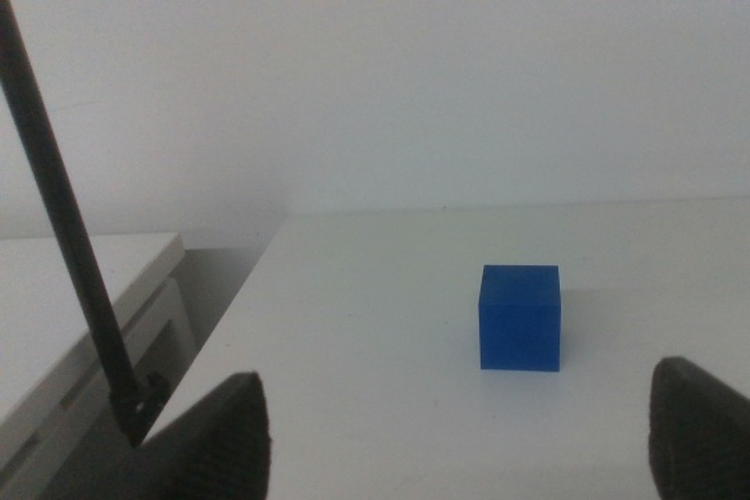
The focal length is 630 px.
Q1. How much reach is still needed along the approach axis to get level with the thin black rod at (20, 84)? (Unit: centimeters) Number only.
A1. 28.6

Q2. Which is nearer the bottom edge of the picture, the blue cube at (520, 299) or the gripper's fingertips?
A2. the gripper's fingertips

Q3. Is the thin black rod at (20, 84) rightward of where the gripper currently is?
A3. no

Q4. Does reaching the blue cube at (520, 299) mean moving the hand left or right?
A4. right

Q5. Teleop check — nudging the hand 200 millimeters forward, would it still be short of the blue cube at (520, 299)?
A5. yes

